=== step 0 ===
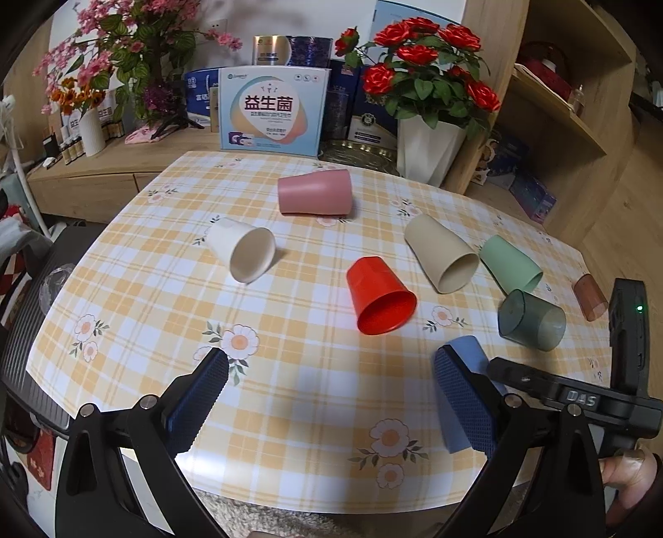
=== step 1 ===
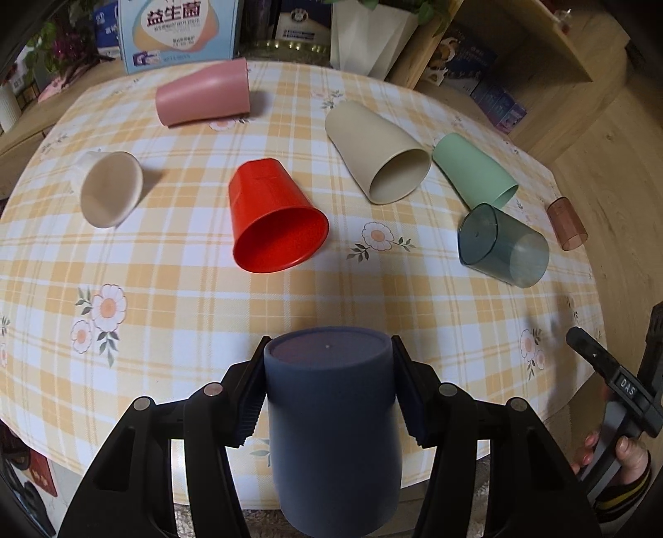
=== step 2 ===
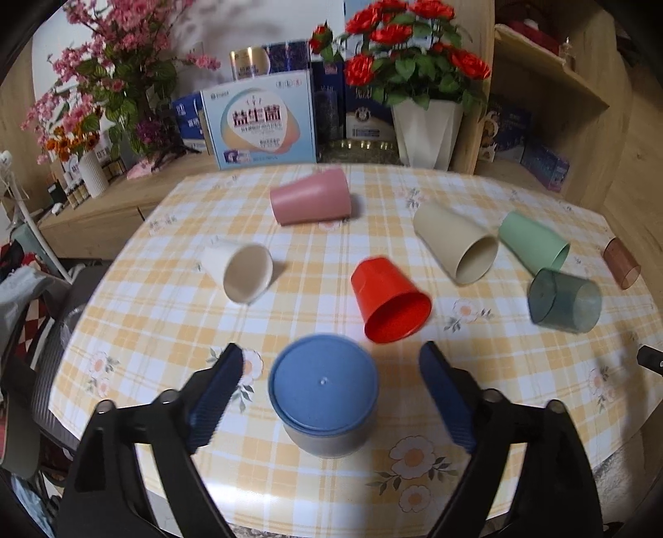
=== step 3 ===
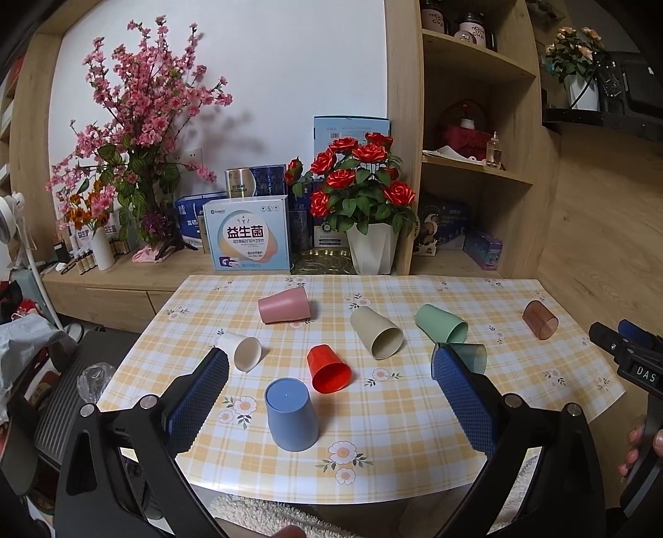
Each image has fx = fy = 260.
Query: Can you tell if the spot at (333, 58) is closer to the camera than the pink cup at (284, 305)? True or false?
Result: False.
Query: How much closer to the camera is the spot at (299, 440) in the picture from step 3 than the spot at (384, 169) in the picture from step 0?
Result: 0.334 m.
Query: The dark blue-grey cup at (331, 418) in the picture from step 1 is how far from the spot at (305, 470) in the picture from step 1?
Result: Approx. 0.026 m.
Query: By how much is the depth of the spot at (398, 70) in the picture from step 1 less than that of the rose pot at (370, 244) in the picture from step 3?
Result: 0.329 m.
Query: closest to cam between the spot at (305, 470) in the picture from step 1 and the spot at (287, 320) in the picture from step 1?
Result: The spot at (305, 470) in the picture from step 1.
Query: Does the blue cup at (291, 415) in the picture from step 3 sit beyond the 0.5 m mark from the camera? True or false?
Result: False.
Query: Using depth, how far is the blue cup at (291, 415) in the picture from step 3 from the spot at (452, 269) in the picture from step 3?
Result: Approx. 0.780 m.
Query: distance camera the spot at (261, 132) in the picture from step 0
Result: Approx. 0.565 m.
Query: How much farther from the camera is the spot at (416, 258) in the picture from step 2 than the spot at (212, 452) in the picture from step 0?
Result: 0.150 m.
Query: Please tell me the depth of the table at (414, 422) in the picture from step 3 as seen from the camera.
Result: Approx. 0.334 m.
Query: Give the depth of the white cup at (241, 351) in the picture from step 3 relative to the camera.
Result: Approx. 0.417 m.
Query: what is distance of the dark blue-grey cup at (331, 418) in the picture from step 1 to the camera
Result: Approx. 0.076 m.
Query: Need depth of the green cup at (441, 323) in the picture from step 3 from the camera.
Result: Approx. 0.461 m.
